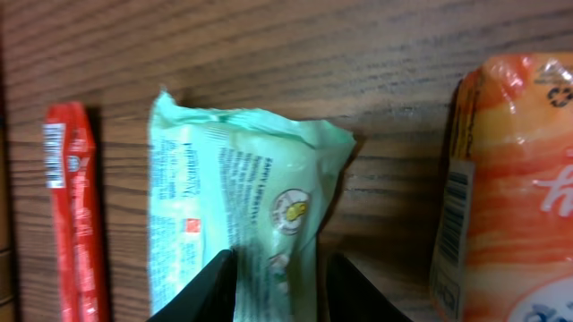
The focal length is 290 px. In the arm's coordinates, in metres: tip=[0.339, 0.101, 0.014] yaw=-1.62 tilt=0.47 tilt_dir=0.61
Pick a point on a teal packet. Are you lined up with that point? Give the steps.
Teal packet: at (247, 165)
Where the gripper would land: (283, 266)
Offset right in the picture ≈ -0.013 m
Offset up in the picture ≈ 0.033 m
Picture right, in the arm's axes = (cos(yaw), sin(yaw)) = (cos(-1.62), sin(-1.62)) = (-0.049, -0.999)
Picture up, in the arm's axes = (-sin(yaw), cos(yaw)) = (0.999, -0.049)
Move = offset right × picture right + offset up × picture up = -0.013 × (-0.049, -0.999) + 0.033 × (0.999, -0.049) = (0.034, 0.011) m
Goal = tip + move = (0.339, 0.101) + (0.034, 0.011) = (0.373, 0.112) m
Length of the move = √(0.034² + 0.011²) = 0.036 m
Lined up (within 0.02 m)? 0.036 ≥ 0.02, so no
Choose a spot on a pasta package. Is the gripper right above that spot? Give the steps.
Pasta package: at (502, 272)
Where the gripper would land: (283, 266)
Offset right in the picture ≈ 0.058 m
Offset up in the picture ≈ 0.010 m, ignoring height (the point only appears below the landing spot because of the viewpoint)
Picture right, in the arm's axes = (cos(yaw), sin(yaw)) = (cos(-1.62), sin(-1.62)) = (-0.049, -0.999)
Picture up, in the arm's axes = (-sin(yaw), cos(yaw)) = (0.999, -0.049)
Move = offset right × picture right + offset up × picture up = 0.058 × (-0.049, -0.999) + 0.010 × (0.999, -0.049) = (0.007, -0.058) m
Goal = tip + move = (0.339, 0.101) + (0.007, -0.058) = (0.346, 0.043) m
Length of the move = √(0.007² + (-0.058)²) = 0.058 m
Lined up (within 0.02 m)? 0.058 ≥ 0.02, so no
